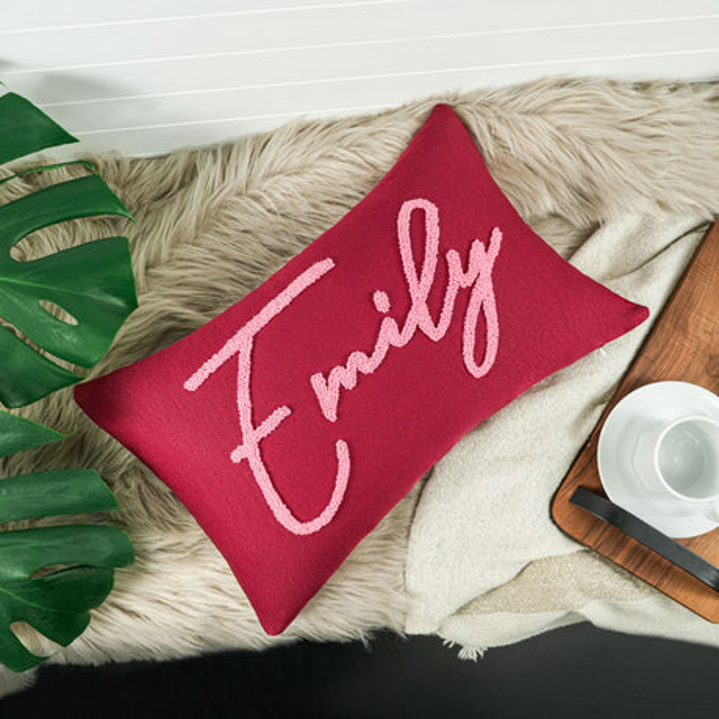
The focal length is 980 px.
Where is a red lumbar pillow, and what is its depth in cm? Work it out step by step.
Pixel: (357, 368)
Edges: (188, 504), (530, 232)
Apparent size = √((530 - 188)² + (504 - 232)²) = 437 px
Real size ≈ 45.2 cm
Distance = focal length · real size / apparent size = 980 · 45.2 / 437 = 101.4 cm
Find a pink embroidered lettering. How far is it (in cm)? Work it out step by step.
Pixel: (279, 413)
Edges: (257, 316), (294, 532)
Apparent size = √((294 - 257)² + (532 - 316)²) = 219 px
Real size ≈ 22.4 cm
Distance = focal length · real size / apparent size = 980 · 22.4 / 219 = 100.2 cm
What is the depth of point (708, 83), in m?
1.162
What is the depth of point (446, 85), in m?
1.118
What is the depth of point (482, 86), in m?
1.127
